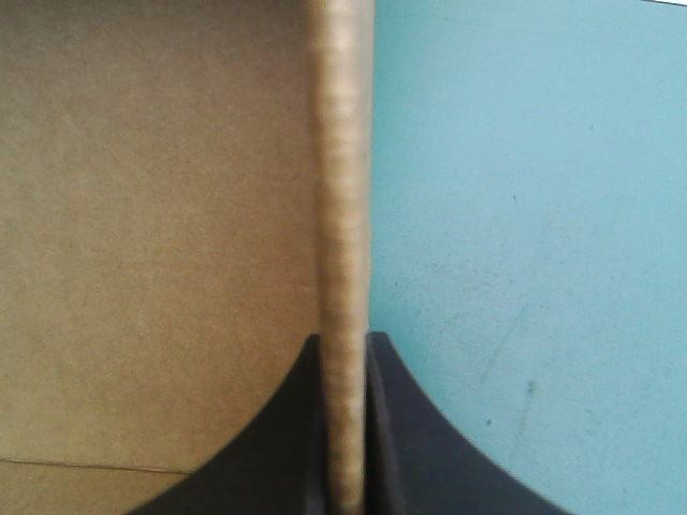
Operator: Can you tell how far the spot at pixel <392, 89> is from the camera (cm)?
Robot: roughly 47.3 cm
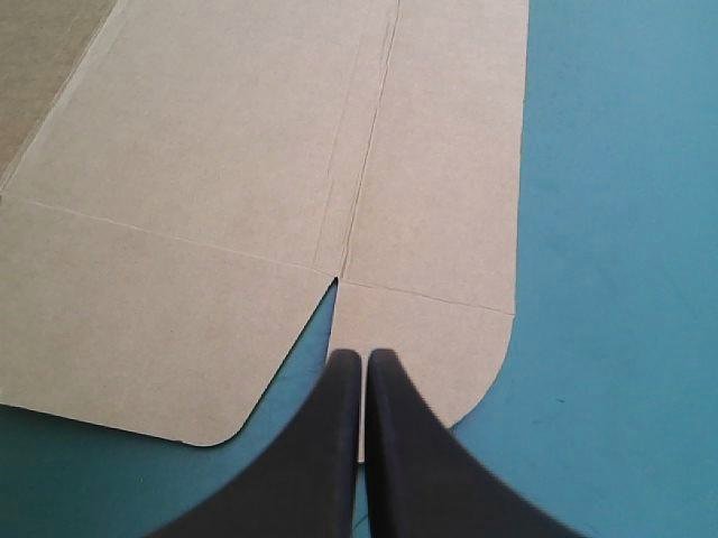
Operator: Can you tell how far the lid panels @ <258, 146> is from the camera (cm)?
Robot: roughly 34.4 cm
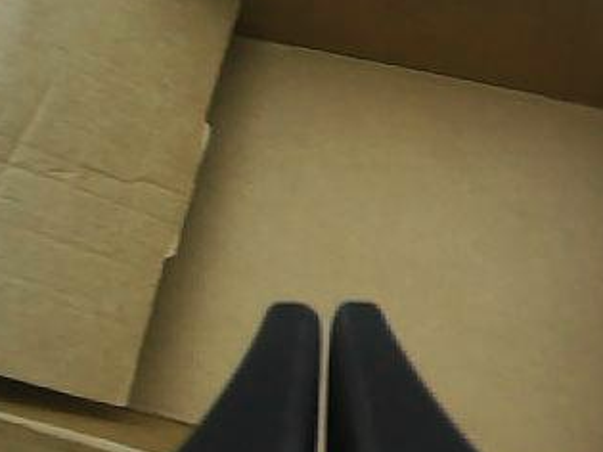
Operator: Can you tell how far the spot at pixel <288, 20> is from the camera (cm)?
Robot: roughly 42.1 cm
